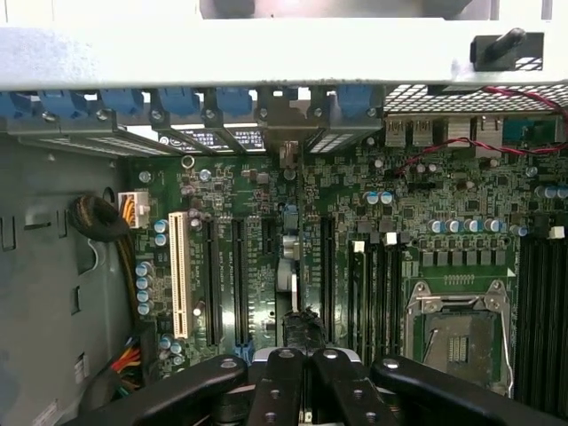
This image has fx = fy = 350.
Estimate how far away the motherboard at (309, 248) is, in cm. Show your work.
Physical size ≈ 27.6 cm
Opposite edges: (135, 239), (521, 260)
Size in pixels = √((521 - 135)² + (260 - 239)²) = 387 px
Distance from the camera = focal length · physical size / size in pixels = 350 · 27.6 / 387 = 25.0 cm
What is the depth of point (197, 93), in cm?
12.6
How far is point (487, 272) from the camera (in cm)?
25.0
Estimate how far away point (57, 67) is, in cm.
9.0
